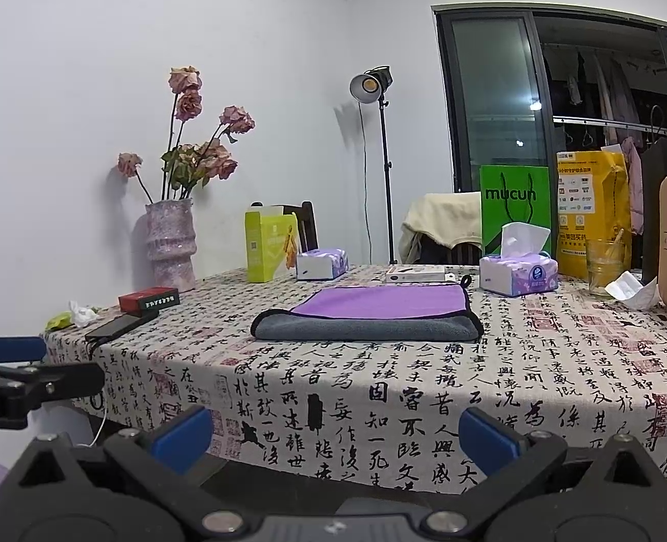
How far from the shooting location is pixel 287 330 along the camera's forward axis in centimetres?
48.8

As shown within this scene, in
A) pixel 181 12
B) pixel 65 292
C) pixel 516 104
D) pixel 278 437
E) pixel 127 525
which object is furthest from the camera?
pixel 516 104

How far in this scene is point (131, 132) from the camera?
2.909ft

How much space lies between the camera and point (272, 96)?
5.015 feet

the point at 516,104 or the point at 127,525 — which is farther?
the point at 516,104

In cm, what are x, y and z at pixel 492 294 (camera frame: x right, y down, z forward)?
(30.0, 3.8, 67.8)

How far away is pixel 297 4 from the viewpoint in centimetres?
169.5

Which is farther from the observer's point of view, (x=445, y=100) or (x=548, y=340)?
(x=445, y=100)

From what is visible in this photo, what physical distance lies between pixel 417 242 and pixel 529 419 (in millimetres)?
1533

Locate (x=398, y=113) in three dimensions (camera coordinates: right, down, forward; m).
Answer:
(0.405, -1.014, 2.270)

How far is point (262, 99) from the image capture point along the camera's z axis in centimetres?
146.4

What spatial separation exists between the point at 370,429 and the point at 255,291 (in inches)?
22.67

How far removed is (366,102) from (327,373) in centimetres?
196.5

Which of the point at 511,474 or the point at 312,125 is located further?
the point at 312,125

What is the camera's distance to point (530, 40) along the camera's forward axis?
1.918 meters

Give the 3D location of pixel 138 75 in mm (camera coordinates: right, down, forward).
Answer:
(-549, -577, 886)

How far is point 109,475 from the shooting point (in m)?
0.069

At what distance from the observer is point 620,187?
0.702 metres

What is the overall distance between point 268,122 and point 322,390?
139.1cm

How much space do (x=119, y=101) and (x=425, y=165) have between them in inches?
71.73

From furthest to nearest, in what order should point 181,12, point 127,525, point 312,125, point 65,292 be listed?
point 312,125
point 181,12
point 65,292
point 127,525

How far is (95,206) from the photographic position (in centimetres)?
80.2

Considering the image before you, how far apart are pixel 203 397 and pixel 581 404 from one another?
0.413m
